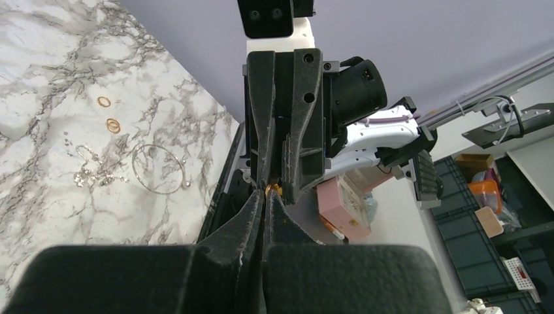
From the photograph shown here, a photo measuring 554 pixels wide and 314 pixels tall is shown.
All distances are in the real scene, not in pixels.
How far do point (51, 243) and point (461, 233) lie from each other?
2.287m

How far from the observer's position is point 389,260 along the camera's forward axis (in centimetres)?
3.3

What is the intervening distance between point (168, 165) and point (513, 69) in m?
0.861

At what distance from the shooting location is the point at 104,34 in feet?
1.854

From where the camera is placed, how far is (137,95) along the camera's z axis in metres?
0.566

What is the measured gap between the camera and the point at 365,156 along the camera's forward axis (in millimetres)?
535

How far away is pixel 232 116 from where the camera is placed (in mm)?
858

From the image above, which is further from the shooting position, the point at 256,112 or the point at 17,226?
the point at 17,226

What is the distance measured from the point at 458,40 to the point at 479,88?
0.141 metres

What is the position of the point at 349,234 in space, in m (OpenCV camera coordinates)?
(0.248, 0.265, 1.009)

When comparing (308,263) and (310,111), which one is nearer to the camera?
(308,263)

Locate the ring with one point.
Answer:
(273, 189)

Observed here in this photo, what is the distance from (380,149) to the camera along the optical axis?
0.530 meters

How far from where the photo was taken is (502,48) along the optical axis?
68.0 centimetres

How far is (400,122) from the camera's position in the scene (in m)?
0.461

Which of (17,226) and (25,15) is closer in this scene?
(17,226)

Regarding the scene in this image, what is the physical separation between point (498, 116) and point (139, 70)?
0.836 m

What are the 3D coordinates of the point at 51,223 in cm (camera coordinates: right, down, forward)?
(-29.2, 8.1, 35.8)
